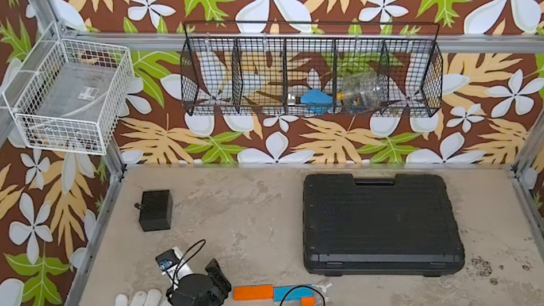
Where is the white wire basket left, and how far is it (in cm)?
(66, 102), 86.1 cm
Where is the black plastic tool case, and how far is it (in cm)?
(403, 224), 100.8 cm
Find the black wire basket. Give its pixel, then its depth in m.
(237, 68), 0.978 m
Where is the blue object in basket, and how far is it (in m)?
(317, 101), 0.964 m
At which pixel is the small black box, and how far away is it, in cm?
(155, 207), 108.7 cm
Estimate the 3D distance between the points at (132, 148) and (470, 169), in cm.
99.6
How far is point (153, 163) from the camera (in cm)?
127.3
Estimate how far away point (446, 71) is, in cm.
103.5
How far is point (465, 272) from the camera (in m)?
1.01
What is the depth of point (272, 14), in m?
0.92
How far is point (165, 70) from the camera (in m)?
1.03
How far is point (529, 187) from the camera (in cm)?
124.6
